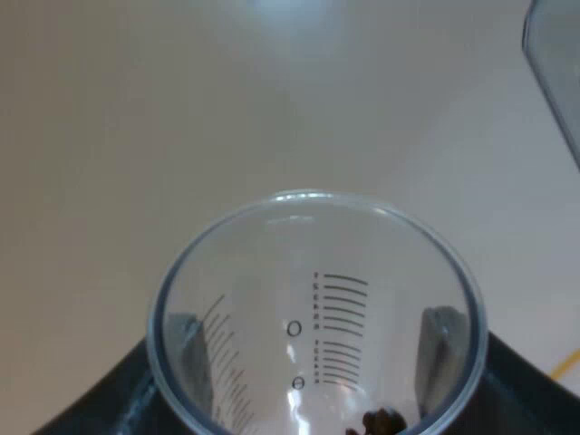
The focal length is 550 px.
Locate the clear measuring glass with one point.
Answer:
(317, 308)

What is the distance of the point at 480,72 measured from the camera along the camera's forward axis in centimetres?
72.1

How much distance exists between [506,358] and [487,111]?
695 millimetres

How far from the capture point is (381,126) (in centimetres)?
69.1

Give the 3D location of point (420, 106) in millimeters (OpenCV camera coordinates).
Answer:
(158, -159, 703)

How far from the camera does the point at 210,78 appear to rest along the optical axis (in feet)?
2.06

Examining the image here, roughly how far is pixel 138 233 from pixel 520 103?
1.710 feet

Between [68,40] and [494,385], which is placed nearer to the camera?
[494,385]

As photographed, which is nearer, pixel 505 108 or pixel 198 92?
pixel 198 92

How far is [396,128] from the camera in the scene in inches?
27.44

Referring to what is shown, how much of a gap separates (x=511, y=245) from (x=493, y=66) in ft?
0.79

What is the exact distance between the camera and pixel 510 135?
0.74 m

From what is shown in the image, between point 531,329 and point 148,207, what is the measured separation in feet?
1.78

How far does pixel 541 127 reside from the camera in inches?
29.56

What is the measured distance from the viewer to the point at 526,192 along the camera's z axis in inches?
29.71

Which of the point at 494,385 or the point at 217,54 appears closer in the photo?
the point at 494,385

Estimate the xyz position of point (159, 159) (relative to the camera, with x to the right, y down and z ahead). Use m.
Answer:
(-0.155, -0.081, 0.619)

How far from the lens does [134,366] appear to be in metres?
0.09
